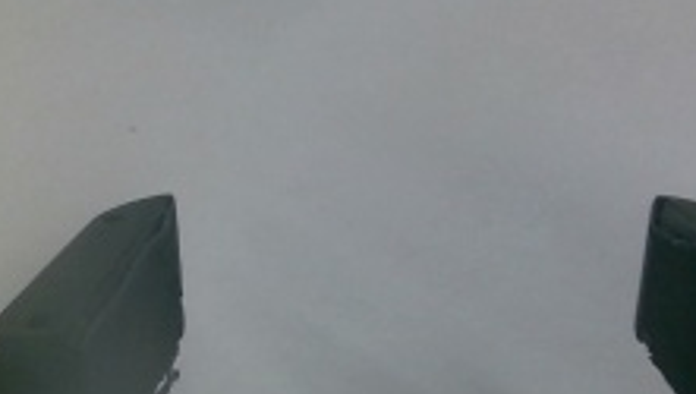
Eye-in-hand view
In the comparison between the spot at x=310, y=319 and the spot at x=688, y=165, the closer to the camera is the spot at x=310, y=319.
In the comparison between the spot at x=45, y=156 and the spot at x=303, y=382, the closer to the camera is the spot at x=303, y=382.
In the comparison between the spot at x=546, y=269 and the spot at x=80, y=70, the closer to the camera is the spot at x=546, y=269.
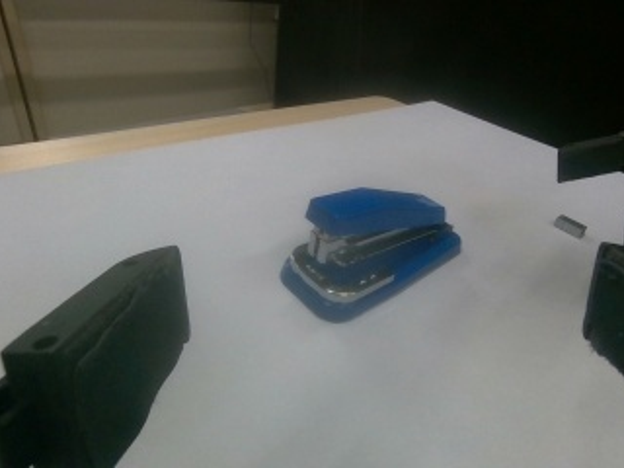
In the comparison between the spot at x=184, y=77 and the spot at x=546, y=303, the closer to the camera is the spot at x=546, y=303.
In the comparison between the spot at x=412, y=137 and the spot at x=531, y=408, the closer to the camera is the spot at x=531, y=408.
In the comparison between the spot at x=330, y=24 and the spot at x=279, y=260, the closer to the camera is the spot at x=279, y=260.
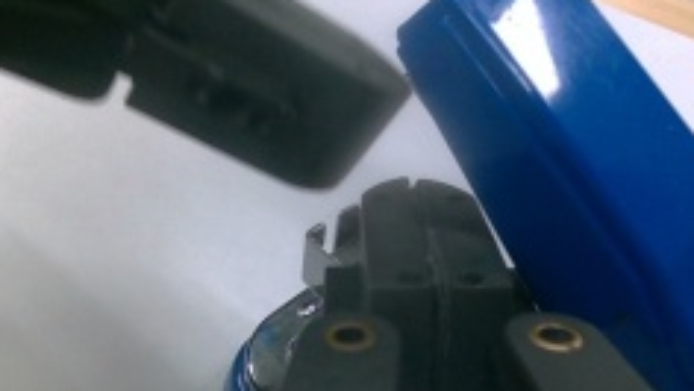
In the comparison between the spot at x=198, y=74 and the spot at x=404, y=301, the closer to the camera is the spot at x=404, y=301.
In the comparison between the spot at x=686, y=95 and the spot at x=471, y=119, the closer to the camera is the spot at x=471, y=119.
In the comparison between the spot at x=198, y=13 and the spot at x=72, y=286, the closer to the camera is the spot at x=198, y=13.
